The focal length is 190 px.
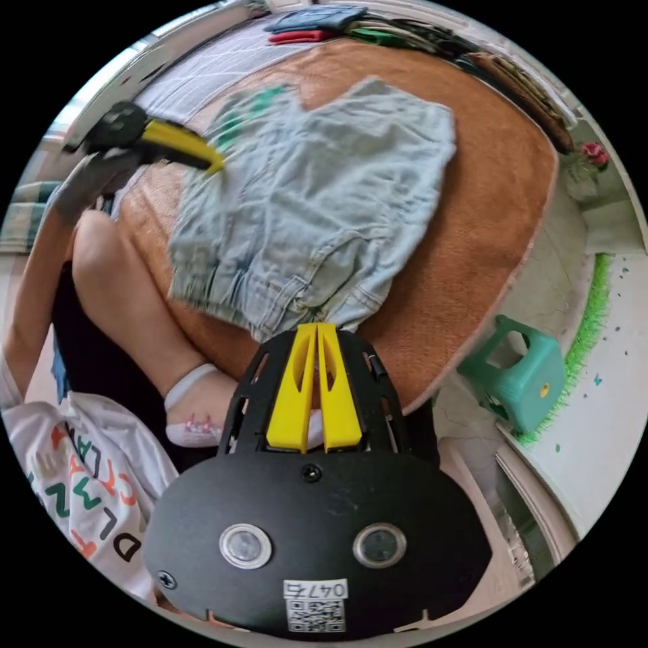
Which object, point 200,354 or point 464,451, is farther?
point 464,451

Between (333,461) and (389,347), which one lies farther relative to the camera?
(389,347)

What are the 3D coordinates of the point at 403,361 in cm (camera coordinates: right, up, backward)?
(8.4, -3.4, -19.4)

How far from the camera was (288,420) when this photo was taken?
0.212 ft

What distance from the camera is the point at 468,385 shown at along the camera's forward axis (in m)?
0.71

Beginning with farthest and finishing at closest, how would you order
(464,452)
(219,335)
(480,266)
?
(464,452), (219,335), (480,266)

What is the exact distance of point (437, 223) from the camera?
170 millimetres

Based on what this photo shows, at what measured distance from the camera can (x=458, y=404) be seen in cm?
74.7

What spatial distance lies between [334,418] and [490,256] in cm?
25.0

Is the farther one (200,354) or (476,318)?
(200,354)

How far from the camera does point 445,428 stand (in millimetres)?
757

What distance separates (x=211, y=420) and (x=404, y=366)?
235 millimetres

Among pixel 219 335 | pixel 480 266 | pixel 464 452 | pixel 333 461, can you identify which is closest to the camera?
pixel 333 461

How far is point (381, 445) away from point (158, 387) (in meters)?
0.29

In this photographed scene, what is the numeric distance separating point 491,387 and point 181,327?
97.5cm

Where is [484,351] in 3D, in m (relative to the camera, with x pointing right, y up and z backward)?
(0.661, -0.087, -0.620)

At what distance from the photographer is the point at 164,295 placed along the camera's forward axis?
22.5 centimetres

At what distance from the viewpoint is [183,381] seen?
0.20m

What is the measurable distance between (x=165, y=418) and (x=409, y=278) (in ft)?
1.20

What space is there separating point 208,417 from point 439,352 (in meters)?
0.28

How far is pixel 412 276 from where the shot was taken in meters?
0.18

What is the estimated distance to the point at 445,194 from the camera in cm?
16.3

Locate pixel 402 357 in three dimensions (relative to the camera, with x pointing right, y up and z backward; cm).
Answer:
(8.3, -2.9, -19.4)
